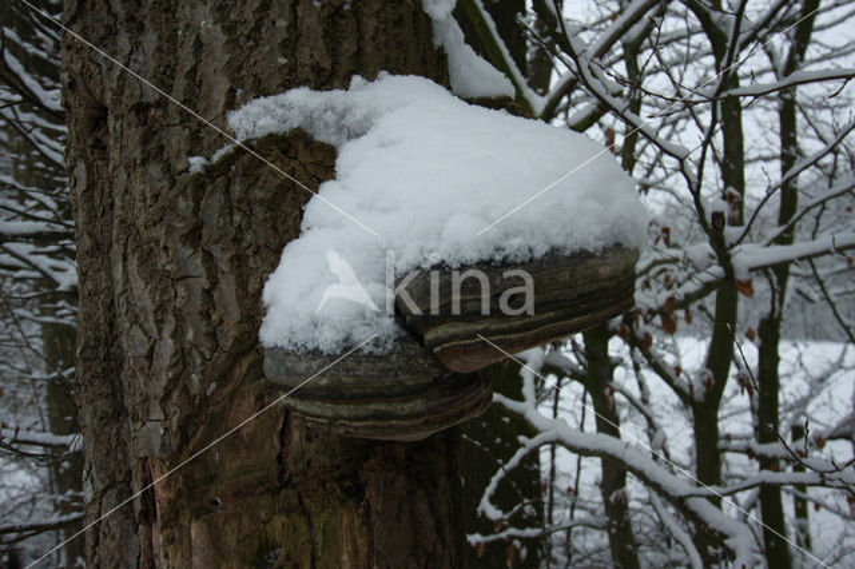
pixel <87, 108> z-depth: 0.597m
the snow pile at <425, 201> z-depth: 0.475m
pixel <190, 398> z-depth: 0.545m
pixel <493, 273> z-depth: 0.450m
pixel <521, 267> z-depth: 0.455m
